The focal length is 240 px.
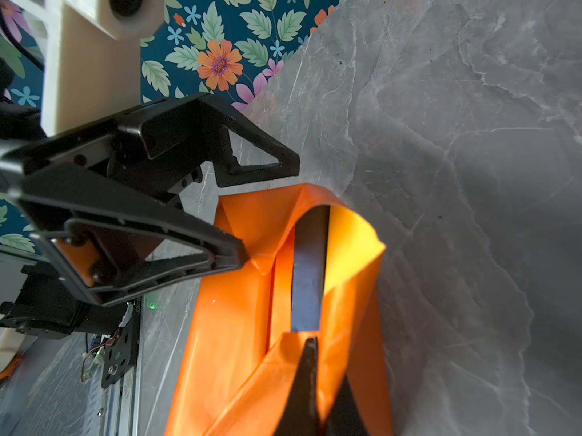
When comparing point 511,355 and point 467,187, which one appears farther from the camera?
point 467,187

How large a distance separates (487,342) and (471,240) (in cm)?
7.1

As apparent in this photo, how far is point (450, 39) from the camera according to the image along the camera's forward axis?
0.28 metres

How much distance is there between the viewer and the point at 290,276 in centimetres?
12.0

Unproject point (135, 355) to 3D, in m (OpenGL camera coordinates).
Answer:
(-0.233, -0.197, -0.411)

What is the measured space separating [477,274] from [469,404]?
82 mm

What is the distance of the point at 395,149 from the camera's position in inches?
10.42

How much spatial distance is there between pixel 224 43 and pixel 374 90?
0.41m

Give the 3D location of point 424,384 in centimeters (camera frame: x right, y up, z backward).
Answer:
(9.7, -11.3, -16.9)

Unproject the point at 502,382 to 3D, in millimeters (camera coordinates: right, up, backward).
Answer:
(135, -99, -143)

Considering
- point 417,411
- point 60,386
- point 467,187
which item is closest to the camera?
point 417,411

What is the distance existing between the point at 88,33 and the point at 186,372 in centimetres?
14.7

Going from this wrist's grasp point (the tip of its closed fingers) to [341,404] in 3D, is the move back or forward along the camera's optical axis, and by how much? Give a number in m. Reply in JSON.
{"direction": "back", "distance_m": 0.028}

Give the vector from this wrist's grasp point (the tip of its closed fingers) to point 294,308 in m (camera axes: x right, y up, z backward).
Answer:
(-0.008, 0.009, -0.019)

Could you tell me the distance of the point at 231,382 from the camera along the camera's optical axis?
0.11 m

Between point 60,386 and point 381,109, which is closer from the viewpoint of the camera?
point 381,109

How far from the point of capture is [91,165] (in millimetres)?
134

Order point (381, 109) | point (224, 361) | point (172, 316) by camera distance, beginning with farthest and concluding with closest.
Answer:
point (172, 316)
point (381, 109)
point (224, 361)

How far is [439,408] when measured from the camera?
0.16 m

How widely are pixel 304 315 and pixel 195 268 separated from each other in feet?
0.18

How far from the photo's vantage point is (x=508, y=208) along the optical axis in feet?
0.57

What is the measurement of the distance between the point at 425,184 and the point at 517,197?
0.07m

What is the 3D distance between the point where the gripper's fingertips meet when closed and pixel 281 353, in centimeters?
1.7

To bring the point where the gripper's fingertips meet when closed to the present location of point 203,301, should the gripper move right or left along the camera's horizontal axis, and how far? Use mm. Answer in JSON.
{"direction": "left", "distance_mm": 54}

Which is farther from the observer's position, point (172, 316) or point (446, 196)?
point (172, 316)

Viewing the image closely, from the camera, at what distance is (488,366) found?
0.492ft

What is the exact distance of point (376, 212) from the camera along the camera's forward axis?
248 millimetres
